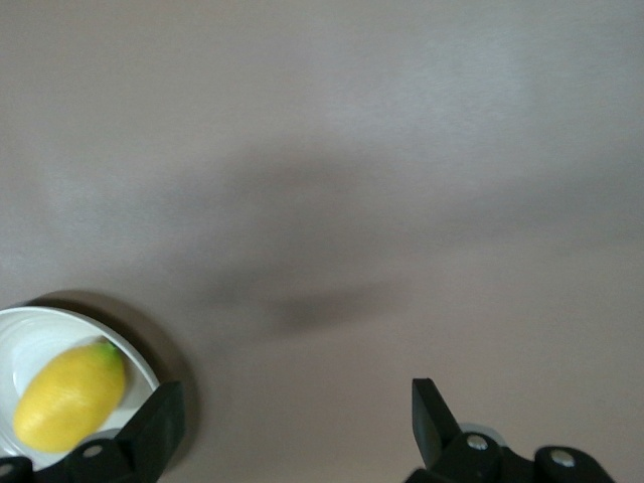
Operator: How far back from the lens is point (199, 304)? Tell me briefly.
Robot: Close to 31.2 cm.
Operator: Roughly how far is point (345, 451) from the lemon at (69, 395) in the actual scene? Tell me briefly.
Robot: Straight line: 22.1 cm.
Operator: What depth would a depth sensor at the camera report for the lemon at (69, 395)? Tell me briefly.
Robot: 28.2 cm from the camera.
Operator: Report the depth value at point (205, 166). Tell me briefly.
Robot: 28.3 cm or so.
